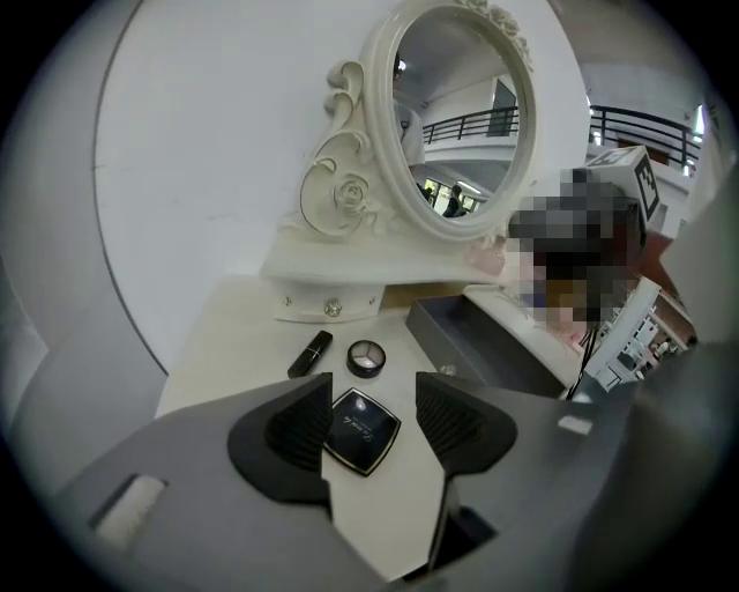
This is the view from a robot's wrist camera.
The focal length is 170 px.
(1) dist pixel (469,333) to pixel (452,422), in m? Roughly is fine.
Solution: 0.29 metres
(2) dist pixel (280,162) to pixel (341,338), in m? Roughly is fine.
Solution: 0.31 metres
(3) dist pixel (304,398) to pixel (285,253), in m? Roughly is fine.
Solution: 0.23 metres
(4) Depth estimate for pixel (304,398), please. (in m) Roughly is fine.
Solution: 0.07 metres
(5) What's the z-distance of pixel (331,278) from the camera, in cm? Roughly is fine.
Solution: 21 centimetres
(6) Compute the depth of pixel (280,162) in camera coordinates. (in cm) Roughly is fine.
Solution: 23 centimetres
